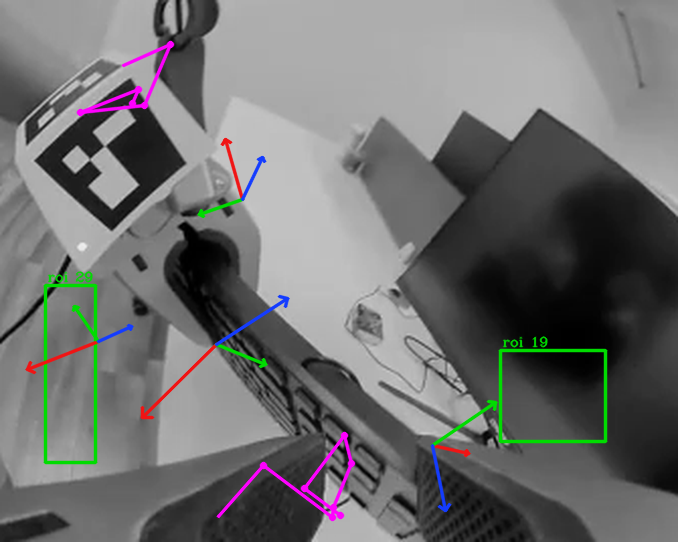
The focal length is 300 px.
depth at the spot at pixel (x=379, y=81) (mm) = 1912
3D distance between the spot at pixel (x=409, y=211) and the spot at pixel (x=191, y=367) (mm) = 780
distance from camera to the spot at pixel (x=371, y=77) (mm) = 1885
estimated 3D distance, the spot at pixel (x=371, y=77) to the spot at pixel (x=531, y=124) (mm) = 1885
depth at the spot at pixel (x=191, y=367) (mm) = 352
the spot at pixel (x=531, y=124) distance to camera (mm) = 358
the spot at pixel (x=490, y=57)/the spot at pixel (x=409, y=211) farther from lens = spot at pixel (x=490, y=57)
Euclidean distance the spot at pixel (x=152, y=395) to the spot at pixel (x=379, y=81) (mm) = 2191
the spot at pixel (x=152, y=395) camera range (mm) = 991
